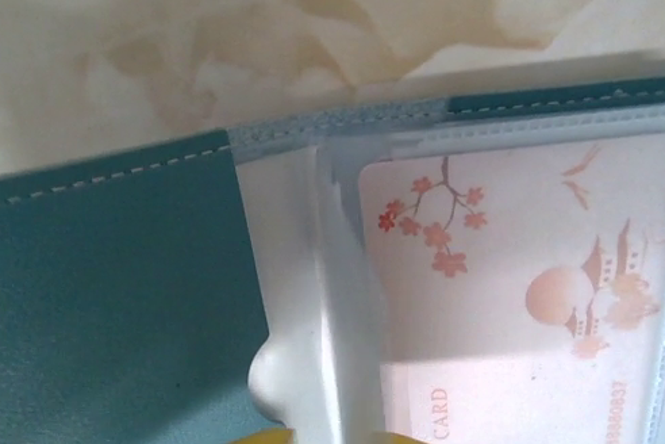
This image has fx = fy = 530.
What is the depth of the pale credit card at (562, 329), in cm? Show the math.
Actual span ≈ 5.4 cm
Edges: (388, 348), (663, 319)
Span in the image = √((663 − 388)² + (348 − 319)²) = 277 px
Depth = focal length × actual span / span in the image = 530 × 5.4 / 277 = 10.3 cm
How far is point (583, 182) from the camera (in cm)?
9.2
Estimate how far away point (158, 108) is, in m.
0.104
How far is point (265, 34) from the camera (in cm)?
9.7
